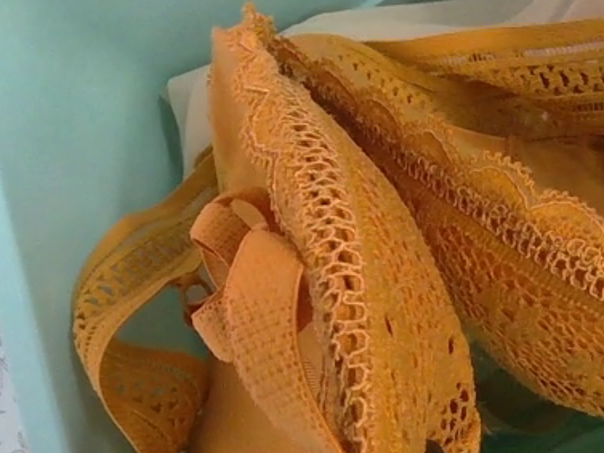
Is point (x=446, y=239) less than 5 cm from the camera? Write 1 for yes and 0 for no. 0
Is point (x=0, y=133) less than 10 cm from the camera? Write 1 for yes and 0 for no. 0
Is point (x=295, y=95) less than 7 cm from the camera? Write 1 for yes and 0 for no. 0
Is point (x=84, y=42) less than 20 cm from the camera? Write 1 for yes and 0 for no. 0
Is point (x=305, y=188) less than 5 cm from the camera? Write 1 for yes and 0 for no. 0
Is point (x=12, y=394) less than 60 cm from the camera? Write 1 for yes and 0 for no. 1
